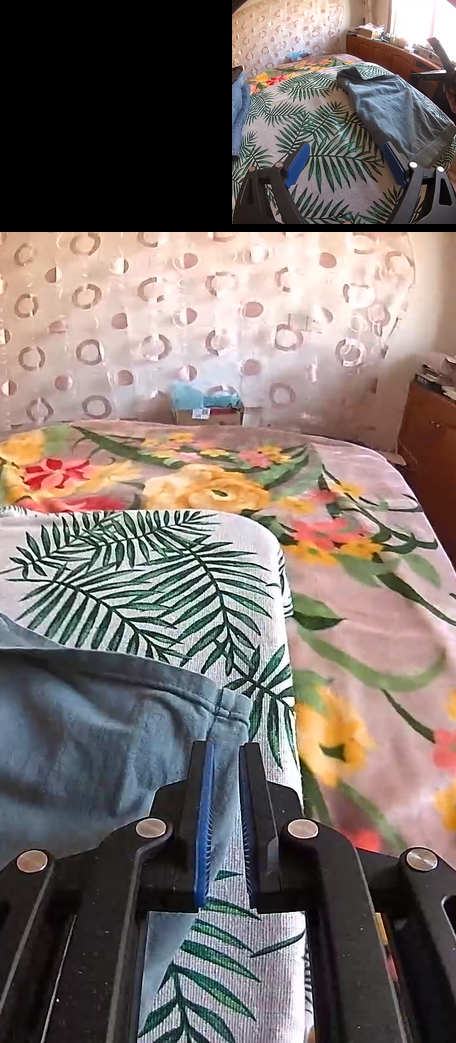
Of the surface at (351, 72) and the bed cover located at (317, 131), which has the smaller depth? -> the bed cover located at (317, 131)
is the surface at (282, 78) more distant from the lens than the pants located at (397, 110) -> yes
Please compute the straight-line distance between the pants located at (397, 110) and the bed cover located at (317, 131). (Unit: centimeters) -> approximately 16.4 cm
What is the distance between the camera and the surface at (313, 46), in centimeters? -> approximately 165.9 cm
Q: distance between the surface at (282, 78) and the surface at (429, 111), in centimeters? -> approximately 112.8 cm
Which lies at a shorter distance from the camera: the surface at (368, 189) or the surface at (369, 150)? -> the surface at (368, 189)
How far into the scene is the surface at (429, 111), counting from the camera, in centimeters? -> approximately 20.7 cm
